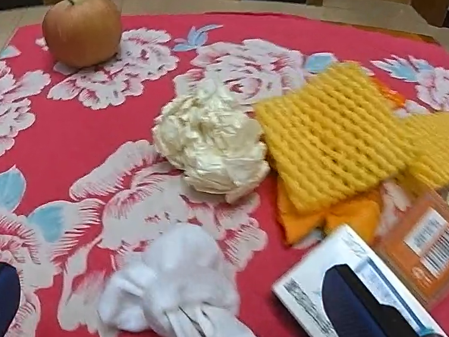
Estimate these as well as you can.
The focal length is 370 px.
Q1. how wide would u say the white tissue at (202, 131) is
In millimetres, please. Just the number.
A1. 49

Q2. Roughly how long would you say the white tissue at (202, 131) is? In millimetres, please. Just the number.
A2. 71

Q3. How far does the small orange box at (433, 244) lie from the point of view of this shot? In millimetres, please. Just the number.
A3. 138

